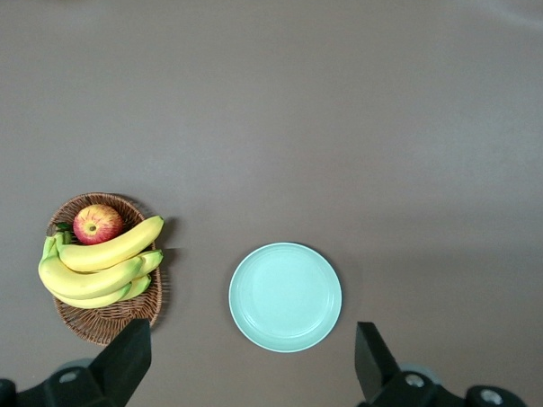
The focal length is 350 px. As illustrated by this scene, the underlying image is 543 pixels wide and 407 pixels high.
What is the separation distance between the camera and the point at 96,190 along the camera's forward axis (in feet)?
2.121

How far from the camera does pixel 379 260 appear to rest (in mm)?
618

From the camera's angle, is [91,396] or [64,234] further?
[64,234]

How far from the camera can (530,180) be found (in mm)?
595

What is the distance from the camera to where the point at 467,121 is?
0.596m

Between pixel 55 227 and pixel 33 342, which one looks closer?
pixel 55 227

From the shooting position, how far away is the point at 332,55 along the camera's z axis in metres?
0.605

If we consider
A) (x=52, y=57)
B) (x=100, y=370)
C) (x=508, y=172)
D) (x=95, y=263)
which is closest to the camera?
(x=100, y=370)

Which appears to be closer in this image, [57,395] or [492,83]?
[57,395]

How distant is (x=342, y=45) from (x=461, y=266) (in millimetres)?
442

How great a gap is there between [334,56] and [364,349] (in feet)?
1.870

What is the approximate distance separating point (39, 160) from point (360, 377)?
2.323 feet

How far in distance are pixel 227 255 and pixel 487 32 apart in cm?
59.2

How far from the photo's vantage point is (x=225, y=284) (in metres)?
0.641

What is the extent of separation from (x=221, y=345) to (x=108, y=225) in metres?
0.298

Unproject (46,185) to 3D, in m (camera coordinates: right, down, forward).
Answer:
(-0.421, -0.033, 0.652)

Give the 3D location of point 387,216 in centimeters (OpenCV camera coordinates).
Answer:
(20.5, 2.2, 61.4)

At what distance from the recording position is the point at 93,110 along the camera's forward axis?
0.638 metres

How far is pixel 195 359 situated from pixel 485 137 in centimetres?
66.2

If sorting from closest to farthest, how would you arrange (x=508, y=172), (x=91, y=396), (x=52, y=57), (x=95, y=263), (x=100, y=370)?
1. (x=91, y=396)
2. (x=100, y=370)
3. (x=95, y=263)
4. (x=508, y=172)
5. (x=52, y=57)

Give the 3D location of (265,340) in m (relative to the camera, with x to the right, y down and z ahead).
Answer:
(-0.011, 0.249, 0.628)

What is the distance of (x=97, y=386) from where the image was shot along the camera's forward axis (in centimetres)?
10.0

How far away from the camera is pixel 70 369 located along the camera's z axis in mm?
106
